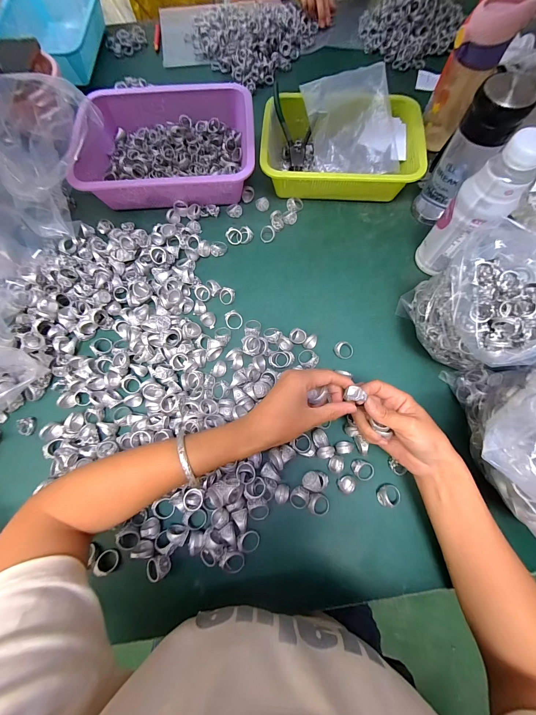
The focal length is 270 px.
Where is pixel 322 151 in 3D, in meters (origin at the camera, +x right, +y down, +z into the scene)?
(0.095, -0.359, 0.477)

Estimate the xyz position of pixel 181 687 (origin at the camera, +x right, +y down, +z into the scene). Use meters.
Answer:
(-0.057, 0.218, 0.182)

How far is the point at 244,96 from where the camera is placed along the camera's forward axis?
47.6 cm

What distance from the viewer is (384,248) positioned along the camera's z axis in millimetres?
477

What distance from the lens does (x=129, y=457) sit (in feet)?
0.88

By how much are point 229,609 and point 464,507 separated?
0.25 meters

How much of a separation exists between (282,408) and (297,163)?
0.47 meters

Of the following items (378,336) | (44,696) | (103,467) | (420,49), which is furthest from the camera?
(420,49)

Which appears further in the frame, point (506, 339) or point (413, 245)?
point (413, 245)

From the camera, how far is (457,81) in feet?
1.51

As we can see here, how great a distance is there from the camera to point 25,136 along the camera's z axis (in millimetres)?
379

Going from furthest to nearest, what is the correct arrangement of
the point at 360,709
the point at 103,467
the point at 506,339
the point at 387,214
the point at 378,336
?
the point at 387,214 → the point at 378,336 → the point at 506,339 → the point at 103,467 → the point at 360,709

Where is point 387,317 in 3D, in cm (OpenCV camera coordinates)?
(19.2, -6.4, 44.1)

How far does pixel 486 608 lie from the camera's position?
10.50 inches

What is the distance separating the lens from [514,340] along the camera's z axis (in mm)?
291

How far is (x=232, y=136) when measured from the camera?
0.51 metres

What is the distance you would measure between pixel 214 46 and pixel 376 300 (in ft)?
2.24

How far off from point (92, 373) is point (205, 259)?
0.25m

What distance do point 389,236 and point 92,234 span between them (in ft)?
1.73

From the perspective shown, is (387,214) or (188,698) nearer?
(188,698)

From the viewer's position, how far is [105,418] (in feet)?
1.31

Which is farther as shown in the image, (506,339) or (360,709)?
(506,339)

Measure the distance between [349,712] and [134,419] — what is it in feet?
1.14
